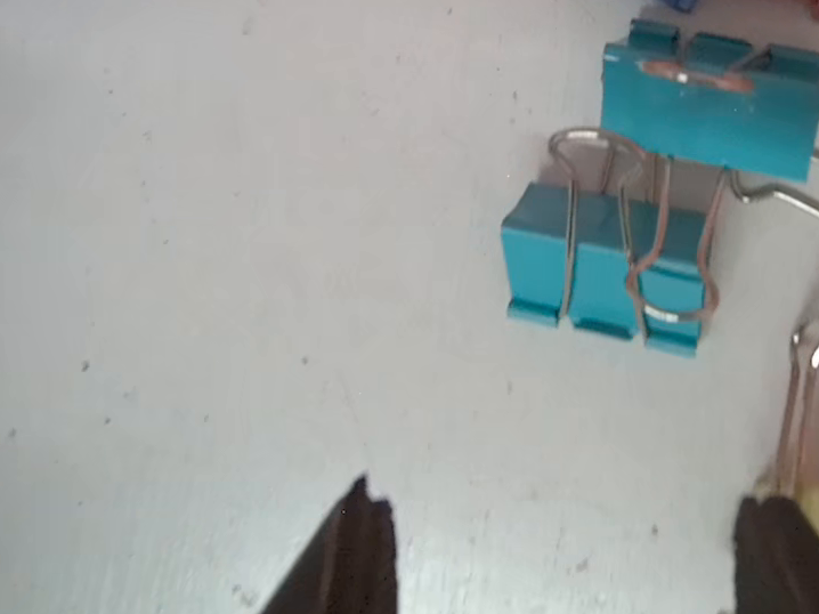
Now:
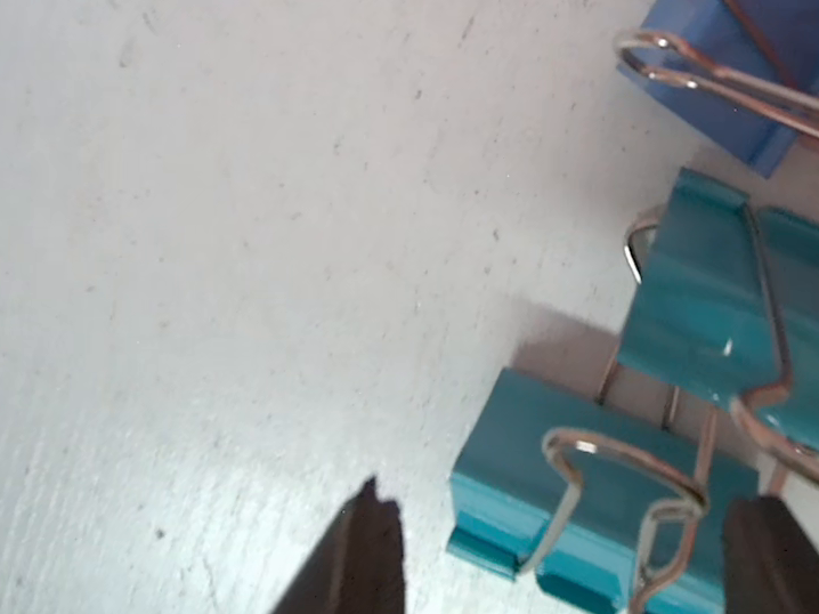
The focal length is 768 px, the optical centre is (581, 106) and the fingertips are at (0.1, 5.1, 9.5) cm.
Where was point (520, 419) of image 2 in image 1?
[546, 205]
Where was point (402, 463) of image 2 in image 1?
[469, 271]
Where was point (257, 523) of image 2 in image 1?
[373, 337]
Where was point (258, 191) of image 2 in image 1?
[348, 100]
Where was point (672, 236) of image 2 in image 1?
[625, 42]
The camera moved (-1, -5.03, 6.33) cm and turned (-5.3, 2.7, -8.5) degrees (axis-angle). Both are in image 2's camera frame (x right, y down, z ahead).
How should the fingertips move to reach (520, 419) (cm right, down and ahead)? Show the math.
In image 1: (546, 205)
Lens distortion: small
With the camera's turn undone = (546, 205) rotated by (5.3, -2.7, 8.5) degrees = (501, 125)
Shift in y = 125 - 419 = -294 px
Pixels from centre = 125 - 106 = 19 px
Depth = (focal length * move down - pixels from centre * move ahead) / shift = (768 * (-5.03) - 19 * 6.33) / (-294) = (-3863.04 - 120.27) / (-294) = -3983.31 / (-294) = 13.5 cm
Right of the camera ≈ -1.1 cm
Down from the camera ≈ 5.1 cm
Offset = (right, down, depth) - fingertips = (-1.1, 5.1, 13.5) - (0.1, 5.1, 9.5) = (-1.2, 0.0, 4.0) cm
Between the fingers? no
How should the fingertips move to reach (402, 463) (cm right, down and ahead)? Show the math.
In image 1: (469, 271)
Lens distortion: small
With the camera's turn undone = (469, 271) rotated by (5.3, -2.7, 8.5) degrees = (416, 178)
Shift in y = 178 - 463 = -285 px
Pixels from centre = 178 - 106 = 72 px
Depth = (focal length * move down - pixels from centre * move ahead) / shift = (768 * (-5.03) - 72 * 6.33) / (-285) = (-3863.04 - 455.76) / (-285) = -4318.8 / (-285) = 15.2 cm
Right of the camera ≈ -3.5 cm
Down from the camera ≈ 6.6 cm
Offset = (right, down, depth) - fingertips = (-3.5, 6.6, 15.2) - (0.1, 5.1, 9.5) = (-3.6, 1.5, 5.7) cm
Between the fingers? no
